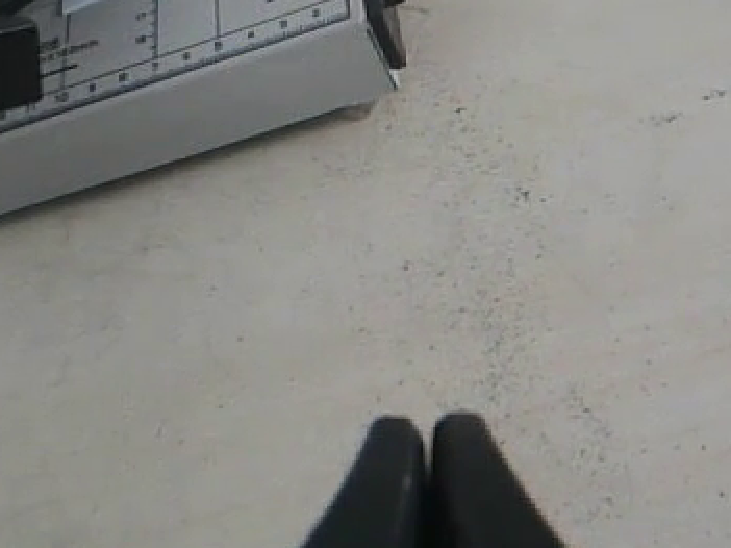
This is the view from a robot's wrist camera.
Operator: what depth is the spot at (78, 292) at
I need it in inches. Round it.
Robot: around 12 inches
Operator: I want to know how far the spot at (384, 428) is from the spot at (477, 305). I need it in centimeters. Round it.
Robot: around 15 centimeters
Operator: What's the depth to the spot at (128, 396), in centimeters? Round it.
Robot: around 29 centimeters
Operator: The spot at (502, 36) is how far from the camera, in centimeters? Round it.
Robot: around 31 centimeters
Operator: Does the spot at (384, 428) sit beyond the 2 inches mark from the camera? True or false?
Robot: true
